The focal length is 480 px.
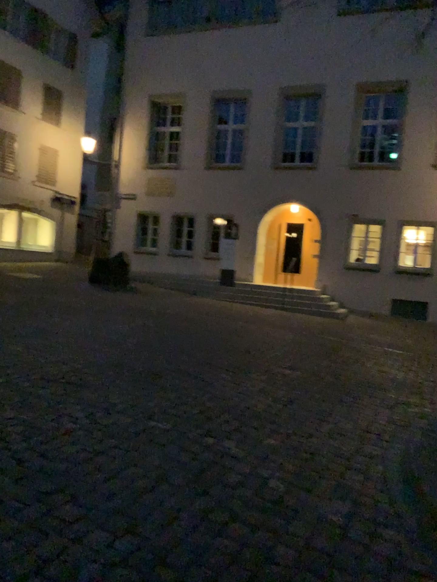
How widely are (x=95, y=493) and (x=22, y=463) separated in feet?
1.76

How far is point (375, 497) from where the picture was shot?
2775 mm

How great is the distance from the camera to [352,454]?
3447 mm

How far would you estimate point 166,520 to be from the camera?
2.32m

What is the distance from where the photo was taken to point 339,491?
2.83m

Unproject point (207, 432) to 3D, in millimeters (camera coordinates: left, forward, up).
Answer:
(78, 3602, -1099)

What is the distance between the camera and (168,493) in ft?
8.50

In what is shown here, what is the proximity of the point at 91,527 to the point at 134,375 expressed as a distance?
106 inches

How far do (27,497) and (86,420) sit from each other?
1118 millimetres

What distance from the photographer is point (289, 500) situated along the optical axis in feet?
8.77

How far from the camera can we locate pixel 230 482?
2822 mm

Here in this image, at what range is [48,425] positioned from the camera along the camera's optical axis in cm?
335

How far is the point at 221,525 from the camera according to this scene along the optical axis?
92.4 inches

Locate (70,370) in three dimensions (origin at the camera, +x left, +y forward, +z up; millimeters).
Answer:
(1442, 4742, -844)

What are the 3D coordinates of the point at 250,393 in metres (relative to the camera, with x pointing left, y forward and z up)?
(-0.32, 4.76, -1.07)
